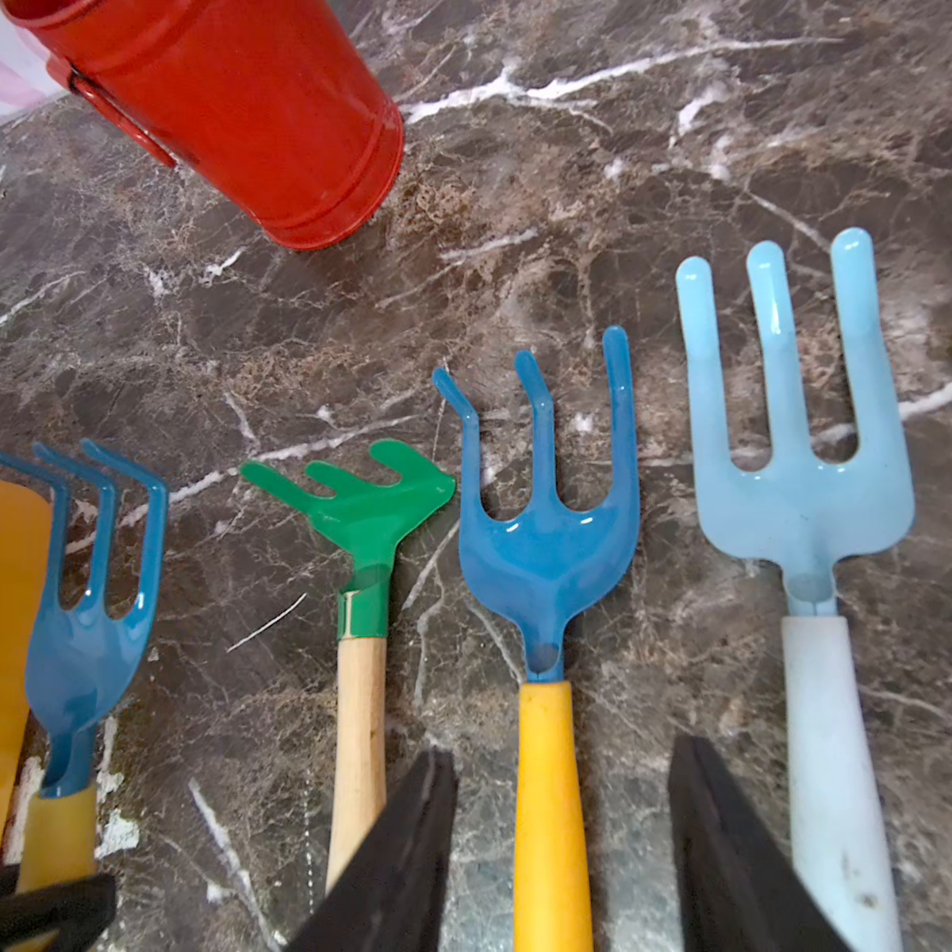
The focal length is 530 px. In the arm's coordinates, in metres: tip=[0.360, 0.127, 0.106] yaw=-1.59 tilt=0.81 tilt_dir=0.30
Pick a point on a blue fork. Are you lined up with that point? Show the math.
Blue fork: at (545, 563)
Going straight down, the gripper lands at: (649, 722)
Gap right in the image ≈ -0.032 m
Gap up in the image ≈ 0.049 m
Image right, in the arm's axes = (cos(yaw), sin(yaw)) = (cos(-1.59), sin(-1.59)) = (-0.019, -1.000)
Image up, in the arm's axes = (-sin(yaw), cos(yaw)) = (1.000, -0.019)
Move = gap right × image right + gap up × image up = -0.032 × (-0.019, -1.000) + 0.049 × (1.000, -0.019) = (0.050, 0.031) m
New position = tip + move = (0.360, 0.127) + (0.050, 0.031) = (0.410, 0.158) m
Distance to move = √(0.050² + 0.031²) = 0.059 m
Lined up (within 0.02 m)? 0.059 ≥ 0.02, so no
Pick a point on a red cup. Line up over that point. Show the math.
Red cup: at (238, 84)
Going straight down, the gripper lands at: (649, 722)
Gap right in the image ≈ -0.132 m
Gap up in the image ≈ 0.212 m
Image right, in the arm's axes = (cos(yaw), sin(yaw)) = (cos(-1.59), sin(-1.59)) = (-0.019, -1.000)
Image up, in the arm's axes = (-sin(yaw), cos(yaw)) = (1.000, -0.019)
Move = gap right × image right + gap up × image up = -0.132 × (-0.019, -1.000) + 0.212 × (1.000, -0.019) = (0.215, 0.128) m
New position = tip + move = (0.360, 0.127) + (0.215, 0.128) = (0.575, 0.255) m
Distance to move = √(0.215² + 0.128²) = 0.250 m
Lined up before the move (within 0.02 m)? 0.250 ≥ 0.02, so no
